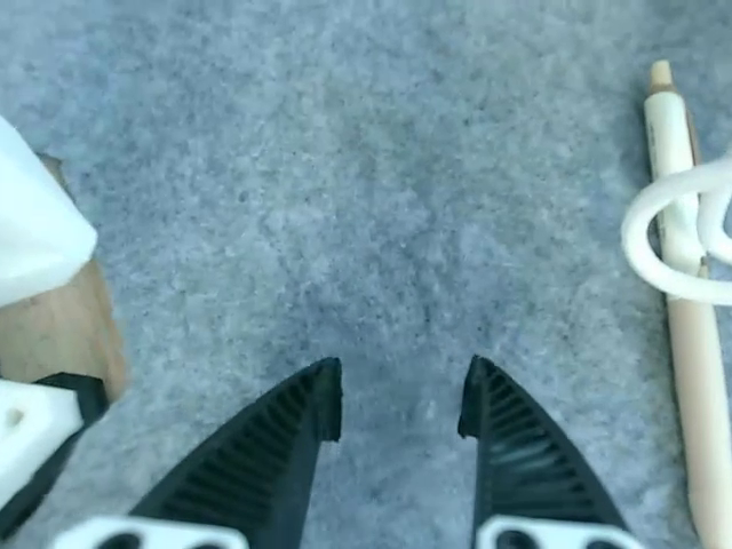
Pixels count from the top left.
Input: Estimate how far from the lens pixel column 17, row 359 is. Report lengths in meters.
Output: The camera is 0.137 meters from pixel column 17, row 359.
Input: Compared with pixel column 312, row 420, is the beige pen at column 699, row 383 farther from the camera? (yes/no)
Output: yes
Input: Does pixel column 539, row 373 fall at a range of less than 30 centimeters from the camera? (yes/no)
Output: yes
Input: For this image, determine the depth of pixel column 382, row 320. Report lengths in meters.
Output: It's 0.143 meters away.
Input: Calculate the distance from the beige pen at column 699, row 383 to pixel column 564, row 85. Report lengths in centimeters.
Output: Estimated: 9.9 centimeters.
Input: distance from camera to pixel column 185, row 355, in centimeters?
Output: I'd say 13.8 centimeters.
